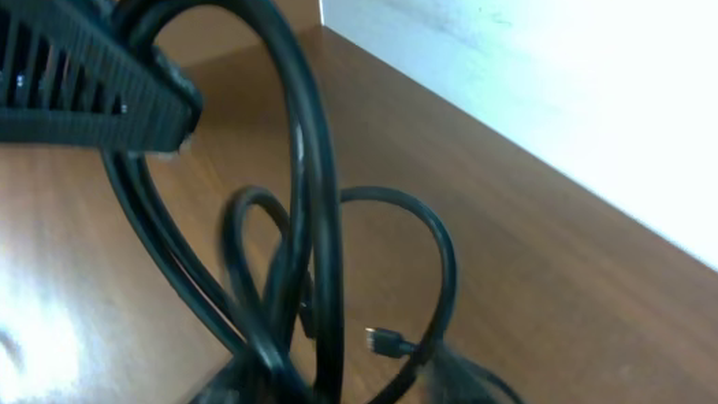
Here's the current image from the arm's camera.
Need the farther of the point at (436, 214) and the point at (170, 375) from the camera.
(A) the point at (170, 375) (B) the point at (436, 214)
B
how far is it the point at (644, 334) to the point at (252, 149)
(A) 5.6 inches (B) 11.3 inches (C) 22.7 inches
C
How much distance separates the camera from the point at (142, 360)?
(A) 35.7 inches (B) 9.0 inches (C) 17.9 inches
C
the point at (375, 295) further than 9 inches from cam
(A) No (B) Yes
B
